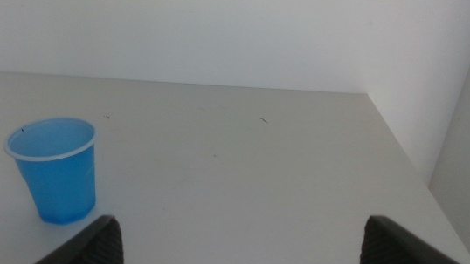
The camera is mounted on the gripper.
Would the gripper still be short of the cup at (50, 145) after advancing 4 in in the direction it points? Answer: yes
Checking alignment with the cup at (50, 145): does the arm go left or right? Answer: left
